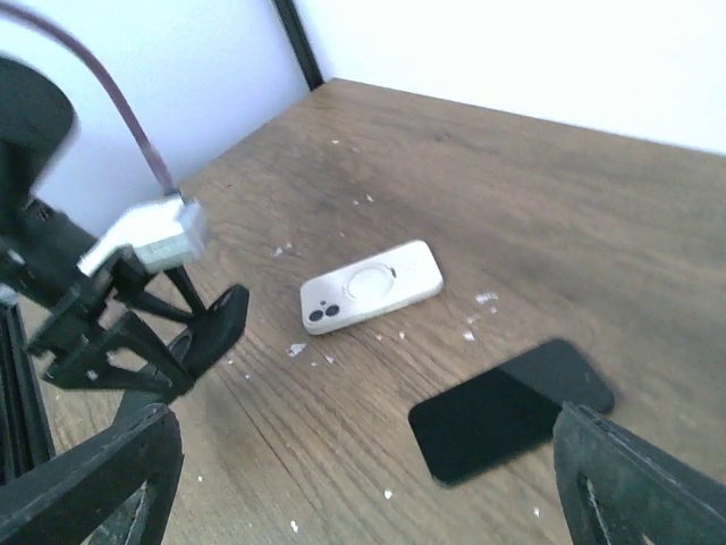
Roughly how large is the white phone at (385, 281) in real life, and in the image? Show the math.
True size: about 15.1 cm
Edges: (301, 313), (435, 263)
Size in the image = sqrt((435 - 301)^2 + (313 - 263)^2) = 143 px
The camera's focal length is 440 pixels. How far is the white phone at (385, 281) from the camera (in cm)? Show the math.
Distance from the camera = focal length * true size / size in the image = 440 * 15.1 / 143 = 46.5 cm
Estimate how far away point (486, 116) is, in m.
0.64
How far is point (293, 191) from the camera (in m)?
0.67
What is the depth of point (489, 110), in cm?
65.0
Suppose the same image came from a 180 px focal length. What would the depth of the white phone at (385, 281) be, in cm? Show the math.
Distance from the camera = focal length * true size / size in the image = 180 * 15.1 / 143 = 19.0 cm
